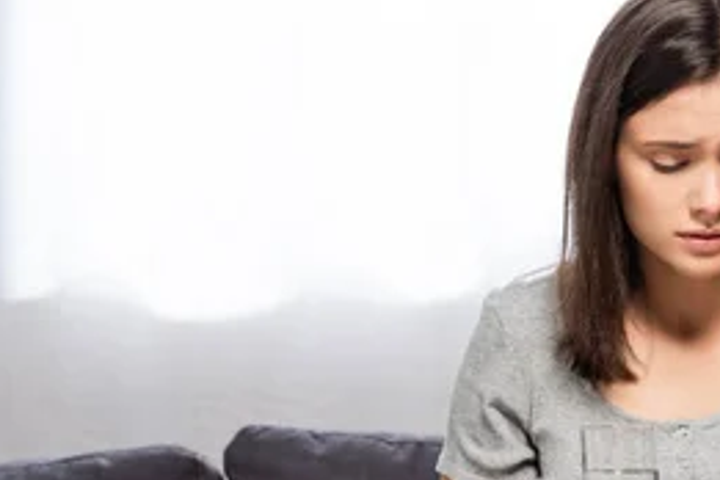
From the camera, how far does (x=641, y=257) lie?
7.28ft

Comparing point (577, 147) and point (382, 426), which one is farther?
point (382, 426)

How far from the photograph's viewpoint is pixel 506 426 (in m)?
2.17

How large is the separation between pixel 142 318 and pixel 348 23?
0.46 metres

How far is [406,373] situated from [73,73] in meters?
0.58

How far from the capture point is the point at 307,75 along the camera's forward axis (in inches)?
119

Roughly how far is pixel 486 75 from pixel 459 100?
5 cm

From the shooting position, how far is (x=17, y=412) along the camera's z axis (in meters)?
3.06

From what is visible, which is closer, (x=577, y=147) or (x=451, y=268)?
(x=577, y=147)

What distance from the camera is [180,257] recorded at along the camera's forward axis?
9.92 ft

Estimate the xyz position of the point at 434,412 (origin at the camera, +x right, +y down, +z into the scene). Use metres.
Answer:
(0.09, 0.22, 2.96)

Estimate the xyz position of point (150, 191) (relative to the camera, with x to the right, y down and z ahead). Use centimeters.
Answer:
(-27, -6, 304)

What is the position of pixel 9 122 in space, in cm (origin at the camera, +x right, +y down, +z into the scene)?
(-45, -15, 307)

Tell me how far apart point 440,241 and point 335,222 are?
5.4 inches

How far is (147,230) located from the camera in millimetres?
3031

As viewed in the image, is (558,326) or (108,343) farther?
(108,343)

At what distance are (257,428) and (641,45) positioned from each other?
2.43 feet

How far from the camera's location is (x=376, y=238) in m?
2.98

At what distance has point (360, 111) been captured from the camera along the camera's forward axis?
3.00m

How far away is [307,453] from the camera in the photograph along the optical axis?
100 inches

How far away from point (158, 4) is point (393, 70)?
0.32m
